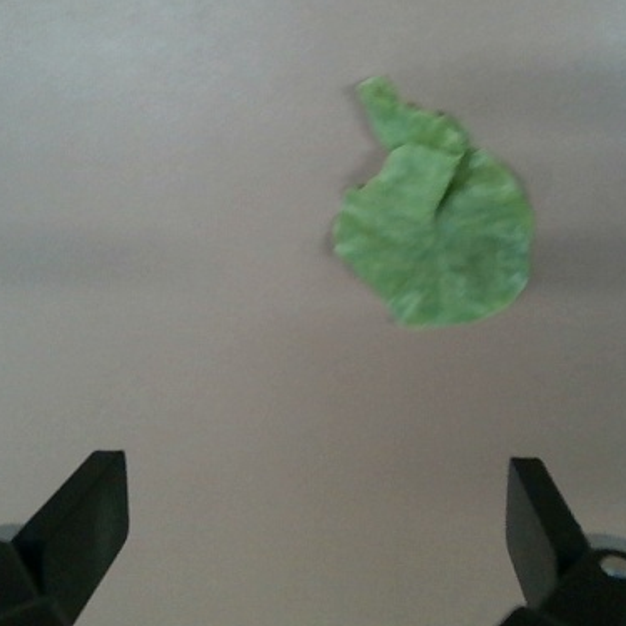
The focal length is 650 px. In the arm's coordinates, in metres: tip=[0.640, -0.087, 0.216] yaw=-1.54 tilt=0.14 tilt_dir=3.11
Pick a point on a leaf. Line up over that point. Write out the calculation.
Leaf: at (438, 232)
Going straight down, the gripper lands at: (344, 264)
Offset right in the picture ≈ 0.055 m
Offset up in the picture ≈ 0.018 m
Picture right, in the arm's axes = (cos(yaw), sin(yaw)) = (cos(-1.54), sin(-1.54)) = (0.031, -1.000)
Picture up, in the arm's axes = (-sin(yaw), cos(yaw)) = (1.000, 0.031)
Move = offset right × picture right + offset up × picture up = 0.055 × (0.031, -1.000) + 0.018 × (1.000, 0.031) = (0.020, -0.054) m
New position = tip + move = (0.640, -0.087) + (0.020, -0.054) = (0.660, -0.141) m
Distance to move = √(0.020² + (-0.054)²) = 0.058 m
Lined up already (within 0.02 m)? 0.058 ≥ 0.02, so no
